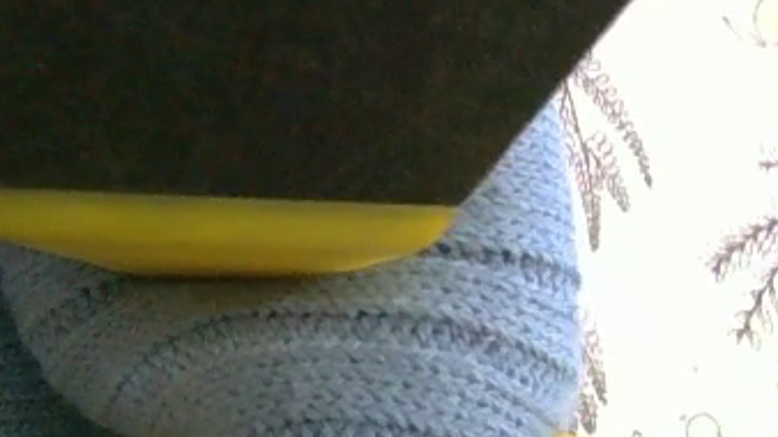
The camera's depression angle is 71°.
